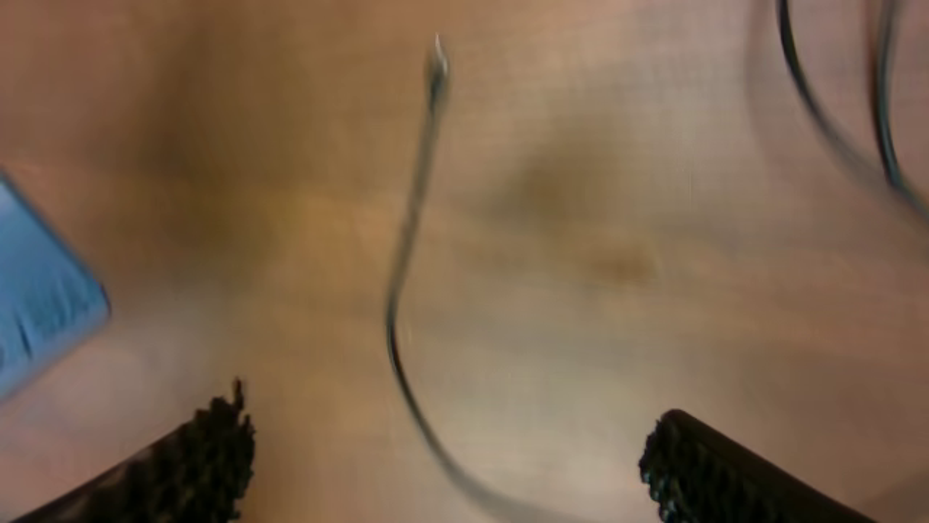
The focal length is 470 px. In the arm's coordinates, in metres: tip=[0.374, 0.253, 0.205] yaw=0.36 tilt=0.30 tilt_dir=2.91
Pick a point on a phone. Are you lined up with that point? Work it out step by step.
Phone: at (52, 297)
Spot straight below the gripper: (548, 231)
Gap right in the image ≈ -0.184 m
Gap up in the image ≈ -0.006 m
Image right, in the arm's axes = (cos(yaw), sin(yaw)) = (cos(0.36), sin(0.36)) = (0.936, 0.352)
Image up, in the arm's axes = (-sin(yaw), cos(yaw)) = (-0.352, 0.936)
Move = gap right * image right + gap up * image up = -0.184 * (0.936, 0.352) + (-0.006) * (-0.352, 0.936) = (-0.170, -0.070) m
New position = tip + move = (0.374, 0.253) + (-0.170, -0.070) = (0.204, 0.183) m
Length of the move = sqrt((-0.170)^2 + (-0.070)^2) = 0.184 m
Lined up (within 0.02 m)? 0.184 >= 0.02, so no
